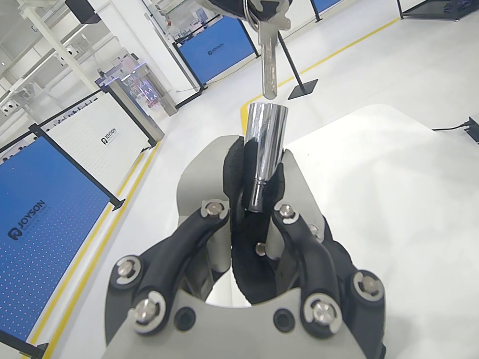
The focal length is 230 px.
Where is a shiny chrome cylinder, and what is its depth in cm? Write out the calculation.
Location: (267, 118)
Opposite edges: (256, 212), (268, 103)
Span in pixels = sqrt((268 - 256)^2 + (212 - 103)^2) = 110 px
Actual span: about 5.1 cm
Depth = focal length * actual span / span in pixels = 230 * 5.1 / 110 = 10.7 cm
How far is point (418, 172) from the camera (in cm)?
37.1
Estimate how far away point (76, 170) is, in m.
2.413
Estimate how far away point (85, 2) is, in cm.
408.1
